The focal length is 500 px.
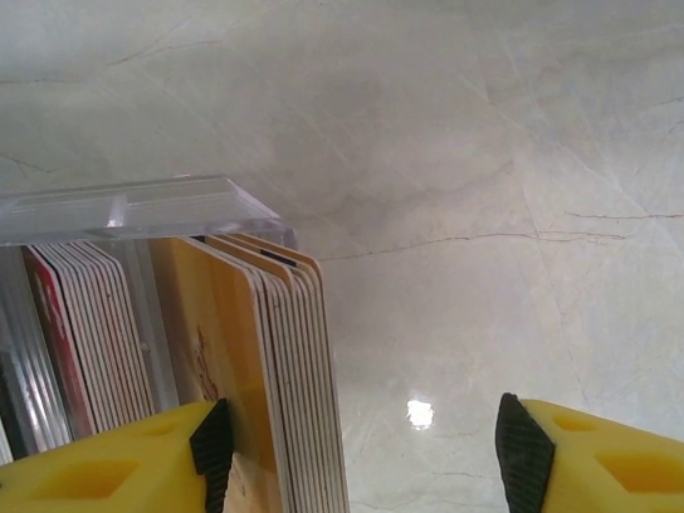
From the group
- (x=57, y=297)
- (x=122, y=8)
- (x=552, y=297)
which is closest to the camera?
(x=57, y=297)

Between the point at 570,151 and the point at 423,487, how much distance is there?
127 millimetres

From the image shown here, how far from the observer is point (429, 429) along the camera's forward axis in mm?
174

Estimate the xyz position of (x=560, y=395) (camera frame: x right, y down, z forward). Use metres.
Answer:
(0.077, 0.049, 0.172)

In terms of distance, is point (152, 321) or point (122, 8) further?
point (122, 8)

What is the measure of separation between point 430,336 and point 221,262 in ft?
0.329

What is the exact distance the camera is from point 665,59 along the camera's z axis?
0.141 m

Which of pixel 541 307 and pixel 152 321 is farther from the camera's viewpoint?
pixel 541 307

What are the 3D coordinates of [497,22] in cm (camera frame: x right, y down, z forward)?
(4.4, -6.7, 13.7)

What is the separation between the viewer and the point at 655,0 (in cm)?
13.6

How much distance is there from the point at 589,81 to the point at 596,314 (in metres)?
0.076

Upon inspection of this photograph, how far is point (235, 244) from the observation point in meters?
0.087

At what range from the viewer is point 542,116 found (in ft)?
0.475

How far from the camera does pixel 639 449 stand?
69mm

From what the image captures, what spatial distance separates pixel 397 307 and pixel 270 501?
0.278 ft

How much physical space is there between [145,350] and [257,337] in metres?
0.033

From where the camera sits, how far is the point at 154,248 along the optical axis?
9.6 cm

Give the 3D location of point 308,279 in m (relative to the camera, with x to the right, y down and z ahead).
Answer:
(-0.005, 0.004, 0.079)

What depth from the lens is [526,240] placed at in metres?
0.155

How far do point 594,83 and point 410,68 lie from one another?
0.182 ft

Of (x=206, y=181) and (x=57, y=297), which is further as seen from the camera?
(x=206, y=181)

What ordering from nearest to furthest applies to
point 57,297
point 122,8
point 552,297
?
point 57,297 < point 122,8 < point 552,297

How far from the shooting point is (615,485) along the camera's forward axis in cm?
6.1
